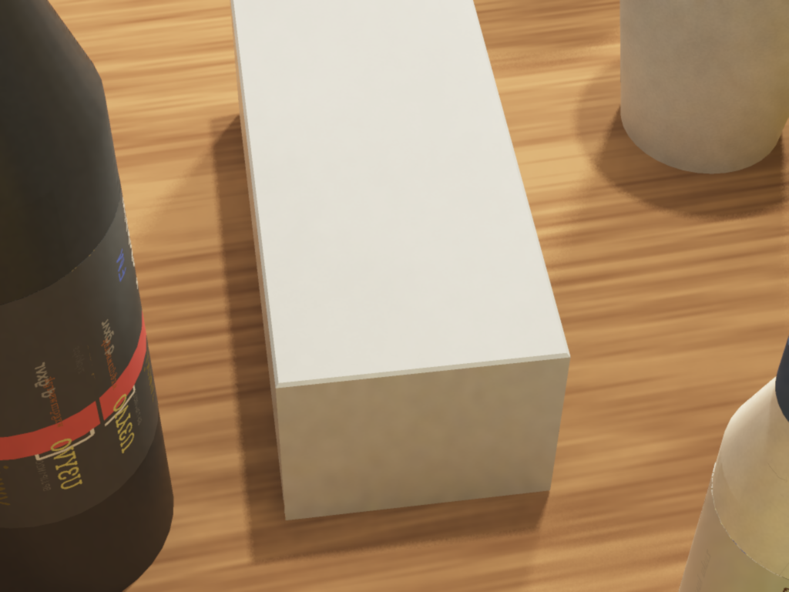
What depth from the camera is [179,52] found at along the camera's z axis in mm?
523

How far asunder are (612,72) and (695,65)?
0.07m

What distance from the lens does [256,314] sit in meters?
0.45

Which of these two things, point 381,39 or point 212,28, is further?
point 212,28

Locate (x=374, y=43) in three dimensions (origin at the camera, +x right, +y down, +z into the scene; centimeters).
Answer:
(-0.6, -7.0, 44.0)

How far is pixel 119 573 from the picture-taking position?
0.38 m

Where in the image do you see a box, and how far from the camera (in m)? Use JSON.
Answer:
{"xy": [394, 258], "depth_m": 0.387}

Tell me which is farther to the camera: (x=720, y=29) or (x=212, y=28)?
(x=212, y=28)

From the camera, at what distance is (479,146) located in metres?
0.41

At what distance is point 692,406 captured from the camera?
430 mm

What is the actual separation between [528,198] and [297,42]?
8.9cm

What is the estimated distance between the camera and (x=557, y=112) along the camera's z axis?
506 mm

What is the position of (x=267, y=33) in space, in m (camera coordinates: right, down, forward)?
(-0.035, -0.073, 0.442)

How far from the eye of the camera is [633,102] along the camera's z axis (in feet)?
1.59

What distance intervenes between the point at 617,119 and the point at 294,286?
16.5cm

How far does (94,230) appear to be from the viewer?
30.7cm

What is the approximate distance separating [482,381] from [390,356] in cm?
2.3
